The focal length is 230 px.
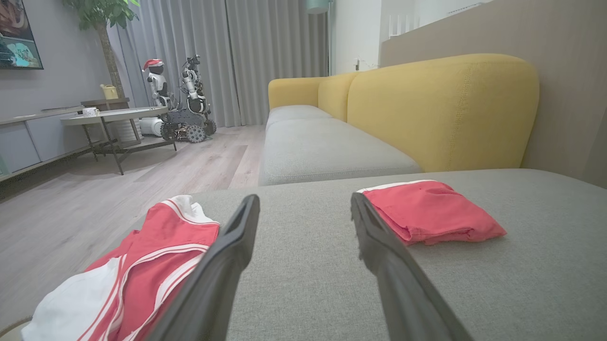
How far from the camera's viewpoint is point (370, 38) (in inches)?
77.03

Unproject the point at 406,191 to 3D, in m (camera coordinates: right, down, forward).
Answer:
(0.174, 0.017, 0.391)

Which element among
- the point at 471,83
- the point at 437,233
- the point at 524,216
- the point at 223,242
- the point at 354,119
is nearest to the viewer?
the point at 223,242

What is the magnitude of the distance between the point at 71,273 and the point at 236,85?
3.285 metres

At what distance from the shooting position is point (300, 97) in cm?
288.4

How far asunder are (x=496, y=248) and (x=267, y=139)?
110.0 cm

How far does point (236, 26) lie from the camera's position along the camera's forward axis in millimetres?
3273

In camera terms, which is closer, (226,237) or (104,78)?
(226,237)

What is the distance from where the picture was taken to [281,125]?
4.900 ft

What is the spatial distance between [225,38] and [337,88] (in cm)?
237.1

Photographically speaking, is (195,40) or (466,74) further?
(195,40)

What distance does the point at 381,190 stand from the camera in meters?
0.413

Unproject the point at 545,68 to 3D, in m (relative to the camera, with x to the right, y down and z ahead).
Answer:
(0.763, -0.354, 0.685)

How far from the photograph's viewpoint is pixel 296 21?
3.333 metres

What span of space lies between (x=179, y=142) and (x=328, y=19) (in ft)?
8.743

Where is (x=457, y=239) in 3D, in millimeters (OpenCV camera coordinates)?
(213, 81, 317)

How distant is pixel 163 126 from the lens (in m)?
2.810

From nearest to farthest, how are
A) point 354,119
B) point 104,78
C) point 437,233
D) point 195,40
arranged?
point 437,233 < point 354,119 < point 104,78 < point 195,40

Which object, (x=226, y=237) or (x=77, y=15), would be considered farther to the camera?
(x=77, y=15)

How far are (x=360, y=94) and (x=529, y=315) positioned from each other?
1.390 m

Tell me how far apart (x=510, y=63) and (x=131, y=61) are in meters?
4.304

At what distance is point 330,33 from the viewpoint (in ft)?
10.550

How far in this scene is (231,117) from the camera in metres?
3.712
